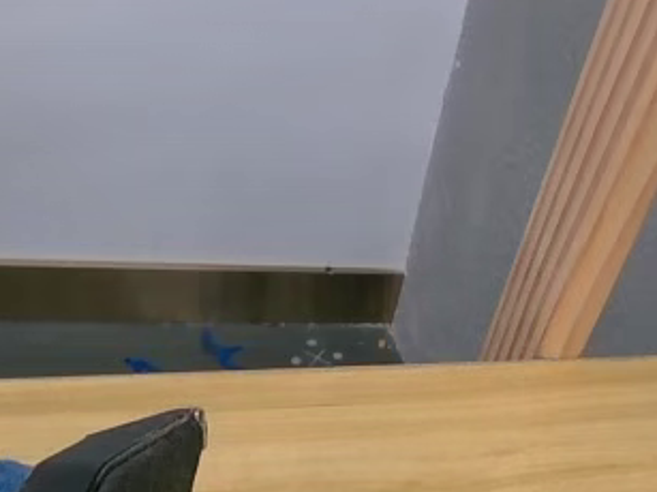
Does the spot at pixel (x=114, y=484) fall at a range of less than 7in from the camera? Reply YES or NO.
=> YES
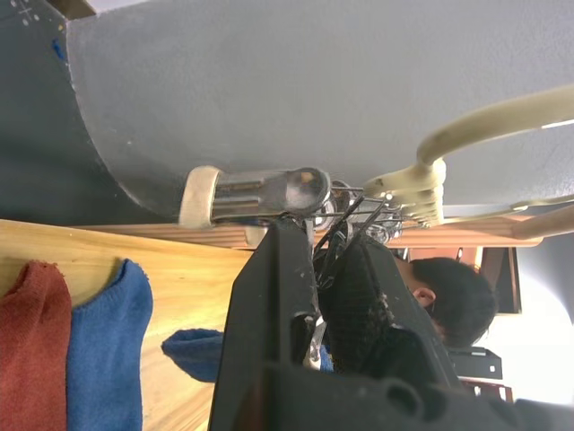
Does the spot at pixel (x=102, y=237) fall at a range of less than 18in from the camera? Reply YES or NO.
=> YES
